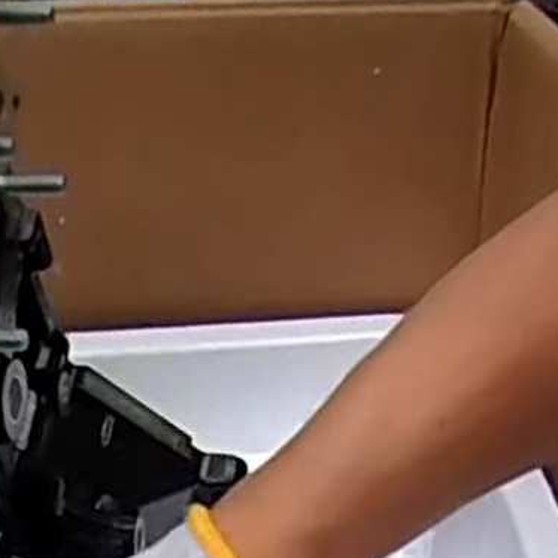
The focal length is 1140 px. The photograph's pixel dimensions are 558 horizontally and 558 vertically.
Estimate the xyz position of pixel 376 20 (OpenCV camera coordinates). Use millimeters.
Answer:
(66, -174, 782)

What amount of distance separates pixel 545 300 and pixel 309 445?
86 millimetres

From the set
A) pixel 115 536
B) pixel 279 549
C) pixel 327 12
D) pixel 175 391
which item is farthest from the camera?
pixel 175 391

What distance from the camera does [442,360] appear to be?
345mm

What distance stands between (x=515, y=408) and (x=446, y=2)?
48.7 centimetres

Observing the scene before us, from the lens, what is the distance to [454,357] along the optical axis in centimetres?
34.4

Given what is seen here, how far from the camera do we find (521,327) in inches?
13.45

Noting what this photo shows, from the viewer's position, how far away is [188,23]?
0.79 m

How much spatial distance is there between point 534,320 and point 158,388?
548mm

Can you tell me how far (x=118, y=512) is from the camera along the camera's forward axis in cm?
53.0

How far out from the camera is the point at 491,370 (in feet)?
1.13

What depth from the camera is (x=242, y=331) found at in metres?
0.86

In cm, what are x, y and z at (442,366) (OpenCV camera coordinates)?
(5.0, 2.7, 34.5)

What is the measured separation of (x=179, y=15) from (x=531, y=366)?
509 mm

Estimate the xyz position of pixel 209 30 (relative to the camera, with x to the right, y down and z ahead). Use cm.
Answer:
(-4.7, -16.9, 79.4)

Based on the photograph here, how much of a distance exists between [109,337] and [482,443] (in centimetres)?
52.8

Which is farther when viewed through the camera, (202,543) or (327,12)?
(327,12)

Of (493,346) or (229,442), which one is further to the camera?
(229,442)

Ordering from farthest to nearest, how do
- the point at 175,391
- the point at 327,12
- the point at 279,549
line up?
the point at 175,391 > the point at 327,12 > the point at 279,549

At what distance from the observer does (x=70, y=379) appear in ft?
1.75

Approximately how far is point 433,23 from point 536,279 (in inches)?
18.62

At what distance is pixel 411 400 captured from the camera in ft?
1.14

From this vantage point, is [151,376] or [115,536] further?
[151,376]
